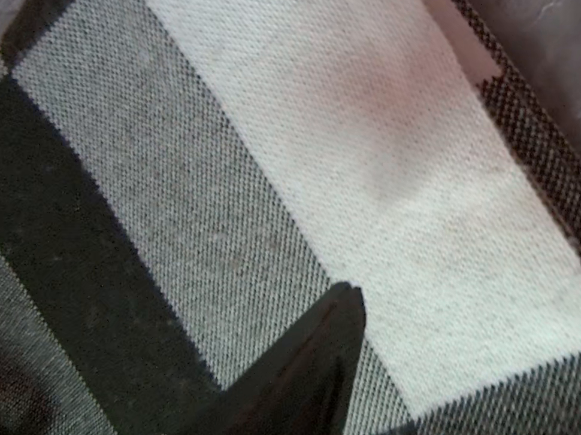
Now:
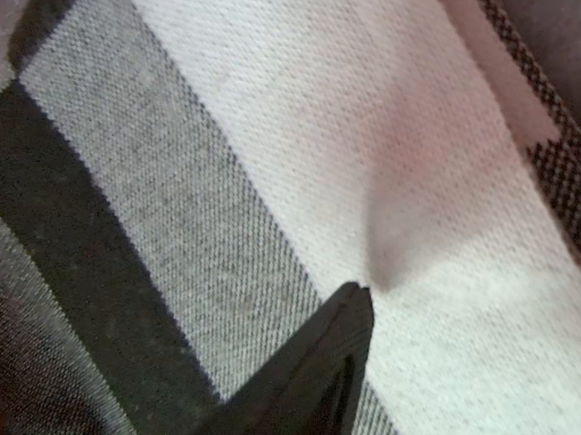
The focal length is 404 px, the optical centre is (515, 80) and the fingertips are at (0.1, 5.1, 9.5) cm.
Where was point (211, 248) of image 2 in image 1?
[202, 213]
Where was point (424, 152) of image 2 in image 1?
[394, 92]
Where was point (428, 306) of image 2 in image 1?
[402, 226]
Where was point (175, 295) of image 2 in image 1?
[163, 267]
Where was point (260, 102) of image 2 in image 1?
[251, 69]
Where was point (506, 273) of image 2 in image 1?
[463, 181]
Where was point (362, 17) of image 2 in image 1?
out of view
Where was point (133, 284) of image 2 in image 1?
[119, 264]
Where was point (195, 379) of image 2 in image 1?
[181, 350]
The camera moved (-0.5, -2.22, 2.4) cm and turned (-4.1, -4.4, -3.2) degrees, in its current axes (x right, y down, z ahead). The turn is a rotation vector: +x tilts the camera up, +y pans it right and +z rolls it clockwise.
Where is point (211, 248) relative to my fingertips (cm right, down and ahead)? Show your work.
In image 1: (202, 213)
Lens distortion: small
Corrected for the turn = (202, 213) rotated by (4.1, 4.4, 3.2) degrees = (249, 160)
Disparity in y = 160 − 248 = -88 px
Pixels from centre = 160 − 80 = 80 px
Depth = (focal length × move down − pixels from centre × move ahead) ÷ disparity = (404 × (-2.22) − 80 × 2.4) ÷ (-88) = (-896.88 − 192) ÷ (-88) = -1088.88 ÷ (-88) = 12.4 cm
Right of the camera ≈ -9.4 cm
Down from the camera ≈ 4.8 cm
From the fingertips = (right, down, depth) − fingertips = (-9.4, 4.8, 12.4) − (0.1, 5.1, 9.5) = (-9.5, -0.3, 2.9) cm
Between the fingers? no
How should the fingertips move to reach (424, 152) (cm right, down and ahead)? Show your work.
In image 1: (394, 92)
Lens distortion: small
Corrected for the turn = (394, 92) rotated by (4.1, 4.4, 3.2) degrees = (427, 57)
Disparity in y = 57 − 152 = -95 px
Pixels from centre = 57 − 80 = -23 px
Depth = (focal length × move down − pixels from centre × move ahead) ÷ disparity = (404 × (-2.22) − (-23) × 2.4) ÷ (-95) = (-896.88 − (-55.2)) ÷ (-95) = -841.68 ÷ (-95) = 8.9 cm
Right of the camera = (x − centre x) × depth ÷ focal length = (424 − 515) × 8.9 ÷ 404 = -2.0 cm
Down from the camera = (y − centre y) × depth ÷ focal length = (152 − 80) × 8.9 ÷ 404 = 1.6 cm
From the fingertips = (right, down, depth) − fingertips = (-2.0, 1.6, 8.9) − (0.1, 5.1, 9.5) = (-2.1, -3.5, -0.6) cm
Between the fingers? no
